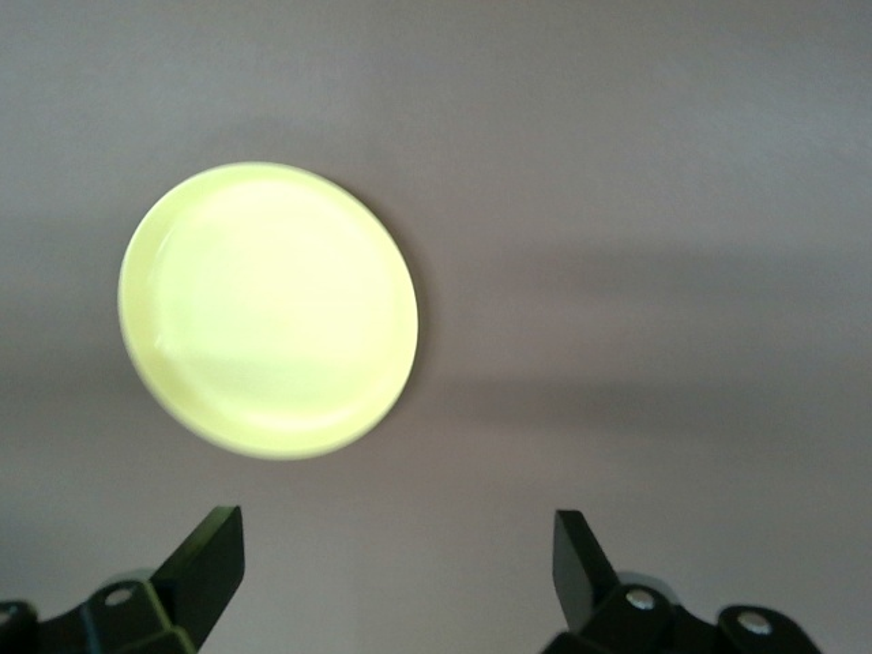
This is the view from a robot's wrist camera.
Q: Width of the yellow plate at (270, 308) please. I need it in centimetres. Tell me briefly.
A: That'd be about 18.7 cm.
Q: Tell me the distance from the viewpoint to the yellow plate at (270, 308). I need it in centimetres. Tell me briefly.
A: Somewhere near 33.5 cm.
